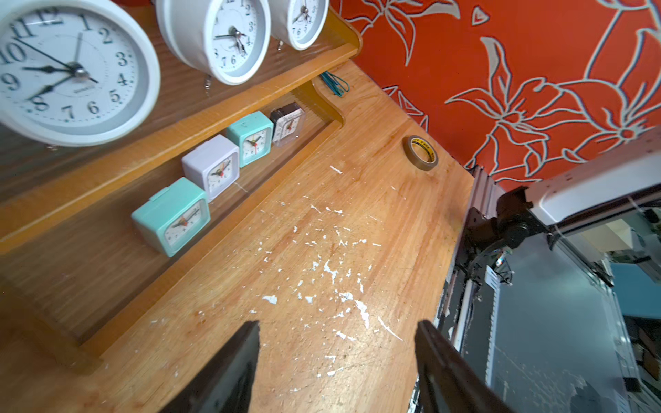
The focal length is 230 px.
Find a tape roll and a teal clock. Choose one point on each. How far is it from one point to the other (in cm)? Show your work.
Tape roll: at (414, 139), depth ≈ 63.0 cm
Teal clock: at (173, 215), depth ≈ 22.7 cm
Offset across the image ≈ 41.1 cm
Depth offset = 63.0 - 22.7 = 40.3 cm
Total distance = √(offset across the image² + depth offset²) = √(41.1² + 40.3²) = 57.6 cm
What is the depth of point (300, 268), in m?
0.337
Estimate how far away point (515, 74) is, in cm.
60.4
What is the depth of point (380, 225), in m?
0.444
